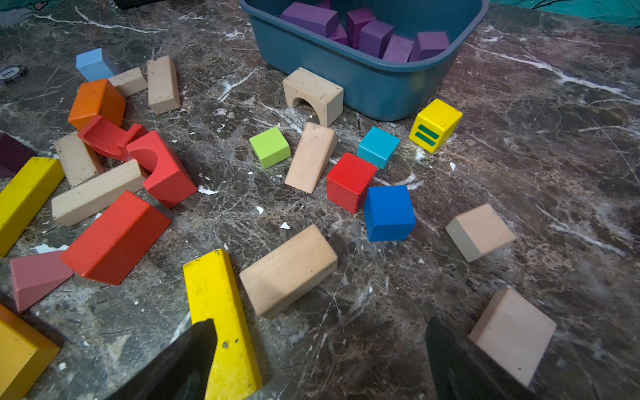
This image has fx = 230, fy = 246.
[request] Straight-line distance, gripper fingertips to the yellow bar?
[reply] 85 mm.
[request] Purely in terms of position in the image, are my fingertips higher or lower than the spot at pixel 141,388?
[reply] Higher.
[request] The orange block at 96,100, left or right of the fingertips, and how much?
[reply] Left: 235 mm.
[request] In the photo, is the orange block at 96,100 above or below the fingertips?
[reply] Above.
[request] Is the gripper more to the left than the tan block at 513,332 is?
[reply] Yes.
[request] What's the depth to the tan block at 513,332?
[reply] 135 mm.
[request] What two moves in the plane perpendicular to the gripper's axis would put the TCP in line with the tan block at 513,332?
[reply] Right: 117 mm, down: 36 mm.
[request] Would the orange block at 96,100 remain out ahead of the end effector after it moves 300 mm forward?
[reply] No.
